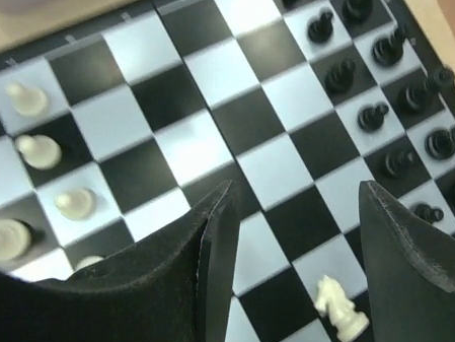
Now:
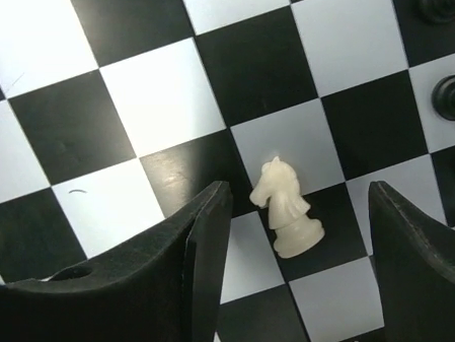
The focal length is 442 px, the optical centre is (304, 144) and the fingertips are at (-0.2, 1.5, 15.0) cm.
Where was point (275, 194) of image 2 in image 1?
[330, 300]
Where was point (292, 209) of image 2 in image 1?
[344, 306]
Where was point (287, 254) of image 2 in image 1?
[346, 340]
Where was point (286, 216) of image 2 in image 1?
[341, 311]
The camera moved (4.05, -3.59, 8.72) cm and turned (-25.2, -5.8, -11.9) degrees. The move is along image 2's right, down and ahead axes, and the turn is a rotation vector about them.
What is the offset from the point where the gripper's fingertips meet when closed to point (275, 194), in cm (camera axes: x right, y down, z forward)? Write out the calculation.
Same point in image 1: (330, 300)
Lens distortion: small
With the camera's turn undone = (330, 300) rotated by (25.2, 5.8, 11.9) degrees = (361, 108)
Parallax in x = 361 - 275 = 86 px
Pixels from centre = 361 - 304 = 57 px
Depth = (focal length · move right - pixels from centre · move ahead) / parallax = (442 · 4.05 - 57 · 8.72) / 86 = (1790.1 - 497.04) / 86 = 1293.06 / 86 = 15.0 cm
Right of the camera = (x - centre x) · depth / focal length = (275 - 304) · 15.0 / 442 = -1.0 cm
Down from the camera = (y - centre y) · depth / focal length = (194 - 144) · 15.0 / 442 = 1.7 cm
Offset = (right, down, depth) - fingertips = (-1.0, 1.7, 15.0) - (-0.2, 1.5, 15.0) = (-0.8, 0.2, 0.0) cm
Between the fingers? yes
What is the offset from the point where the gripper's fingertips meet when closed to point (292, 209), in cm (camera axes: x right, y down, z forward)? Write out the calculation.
Same point in image 1: (344, 306)
Lens distortion: small
With the camera's turn undone = (344, 306) rotated by (25.2, 5.8, 11.9) degrees = (373, 116)
Parallax in y = 116 - 209 = -93 px
Pixels from centre = 116 - 144 = -28 px
Depth = (focal length · move down - pixels from centre · move ahead) / parallax = (442 · (-3.59) - (-28) · 8.72) / (-93) = (-1586.78 - (-244.16)) / (-93) = -1342.62 / (-93) = 14.4 cm
Right of the camera = (x - centre x) · depth / focal length = (292 - 304) · 14.4 / 442 = -0.4 cm
Down from the camera = (y - centre y) · depth / focal length = (209 - 144) · 14.4 / 442 = 2.1 cm
Offset = (right, down, depth) - fingertips = (-0.4, 2.1, 14.4) - (-0.2, 1.5, 15.0) = (-0.2, 0.6, -0.6) cm
Between the fingers? yes
